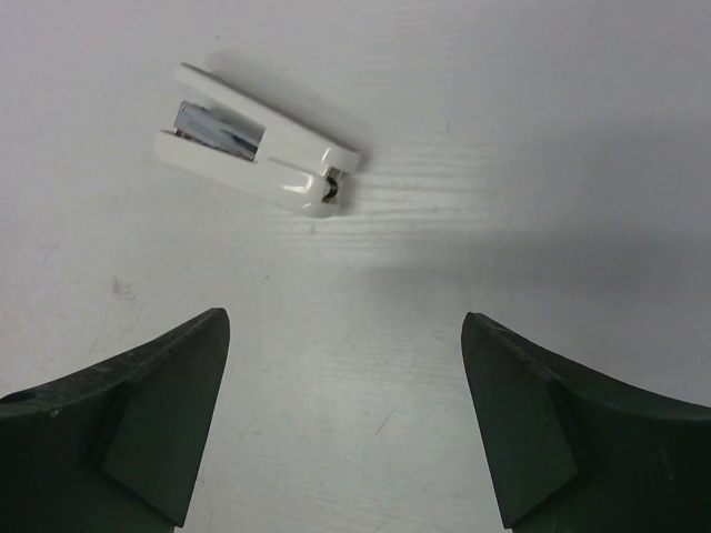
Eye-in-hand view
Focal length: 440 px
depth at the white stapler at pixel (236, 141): 0.216 m
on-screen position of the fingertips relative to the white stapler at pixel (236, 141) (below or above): Below
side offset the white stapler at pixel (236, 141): Left 0.055 m
